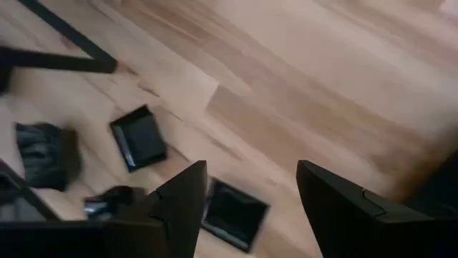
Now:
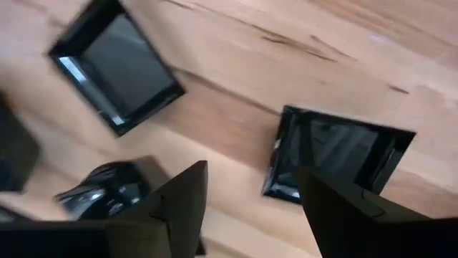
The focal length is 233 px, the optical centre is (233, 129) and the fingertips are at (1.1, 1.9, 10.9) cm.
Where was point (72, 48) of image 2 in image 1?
[122, 123]
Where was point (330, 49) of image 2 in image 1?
[241, 154]
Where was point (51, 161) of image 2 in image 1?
[85, 178]
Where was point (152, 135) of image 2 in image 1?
[147, 176]
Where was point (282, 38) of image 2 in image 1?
[219, 143]
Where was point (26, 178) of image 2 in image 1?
[68, 184]
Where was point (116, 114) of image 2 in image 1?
[131, 159]
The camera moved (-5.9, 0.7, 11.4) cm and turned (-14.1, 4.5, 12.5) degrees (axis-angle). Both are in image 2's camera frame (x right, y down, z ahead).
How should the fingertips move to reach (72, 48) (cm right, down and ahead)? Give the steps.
In image 1: (122, 123)
Lens distortion: small
Without the rotation = (122, 123) rotated by (14.1, -4.5, -12.5) degrees = (91, 91)
Shift in y = 91 - 48 = 43 px
Pixels from centre = 91 - 129 = -38 px
Depth = (focal length * move down - pixels from centre * move ahead) / shift = (233 * 0.7 - (-38) * 11.4) / 43 = (163.1 - (-433.2)) / 43 = 596.3 / 43 = 13.9 cm
Right of the camera = (x - centre x) * depth / focal length = (72 - 233) * 13.9 / 233 = -9.6 cm
Down from the camera = (y - centre y) * depth / focal length = (48 - 129) * 13.9 / 233 = -4.8 cm
Offset = (right, down, depth) - fingertips = (-9.6, -4.8, 13.9) - (1.1, 1.9, 10.9) = (-10.7, -6.7, 3.0) cm
Would closing now pinch that exact spot? no
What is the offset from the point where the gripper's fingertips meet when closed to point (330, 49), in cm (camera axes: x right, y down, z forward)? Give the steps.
In image 1: (241, 154)
Lens distortion: small
Without the rotation = (241, 154) rotated by (14.1, -4.5, -12.5) degrees = (222, 96)
Shift in x = 222 - 330 = -108 px
Pixels from centre = 222 - 233 = -11 px
Depth = (focal length * move right - pixels from centre * move ahead) / shift = (233 * (-5.9) - (-11) * 11.4) / (-108) = (-1374.7 - (-125.4)) / (-108) = -1249.3 / (-108) = 11.6 cm
Right of the camera = (x - centre x) * depth / focal length = (330 - 233) * 11.6 / 233 = 4.8 cm
Down from the camera = (y - centre y) * depth / focal length = (49 - 129) * 11.6 / 233 = -4.0 cm
Offset = (right, down, depth) - fingertips = (4.8, -4.0, 11.6) - (1.1, 1.9, 10.9) = (3.7, -5.9, 0.7) cm
Would closing now pinch that exact spot? no
